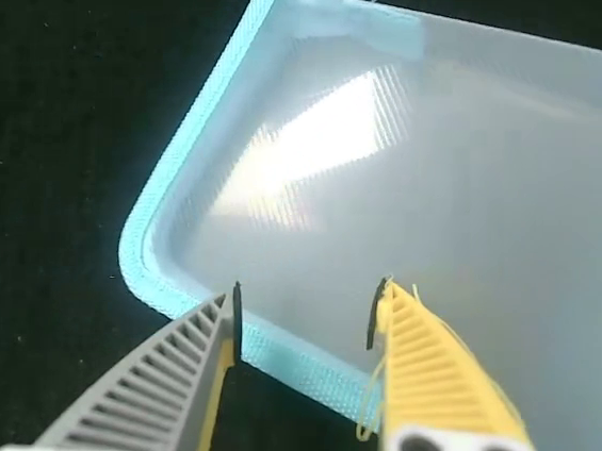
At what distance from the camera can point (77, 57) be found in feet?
0.699

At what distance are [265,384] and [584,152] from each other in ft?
0.451

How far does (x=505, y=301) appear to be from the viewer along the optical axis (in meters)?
0.160

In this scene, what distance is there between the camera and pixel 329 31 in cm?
19.7

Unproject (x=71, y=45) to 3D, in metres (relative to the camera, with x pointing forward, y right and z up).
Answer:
(0.216, -0.103, 0.081)

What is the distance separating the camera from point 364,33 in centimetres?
19.6

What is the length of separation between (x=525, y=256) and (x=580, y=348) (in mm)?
33

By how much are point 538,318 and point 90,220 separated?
0.531 feet

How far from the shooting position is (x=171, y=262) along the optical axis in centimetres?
16.9

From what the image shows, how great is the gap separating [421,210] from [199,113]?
9.1cm

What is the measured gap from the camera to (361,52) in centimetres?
19.5

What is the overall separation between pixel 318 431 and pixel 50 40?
0.200 metres

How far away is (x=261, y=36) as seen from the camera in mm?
196

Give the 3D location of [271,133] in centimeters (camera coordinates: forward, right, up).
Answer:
(18.6, -1.2, 3.5)

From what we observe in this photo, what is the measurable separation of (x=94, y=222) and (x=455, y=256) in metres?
0.133

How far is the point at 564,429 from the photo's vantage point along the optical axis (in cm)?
15.8

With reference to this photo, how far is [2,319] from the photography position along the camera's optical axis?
0.556 feet

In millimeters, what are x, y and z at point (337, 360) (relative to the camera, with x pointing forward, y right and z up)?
(154, 11, -43)
